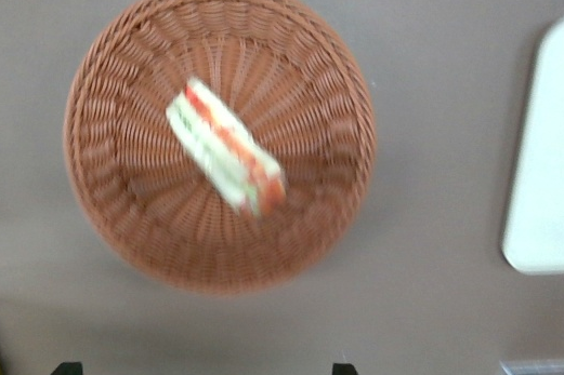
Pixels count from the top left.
open gripper how much for the sandwich?
Probably around 5.1 cm.
what depth is the sandwich at
Estimated at 35.3 cm.
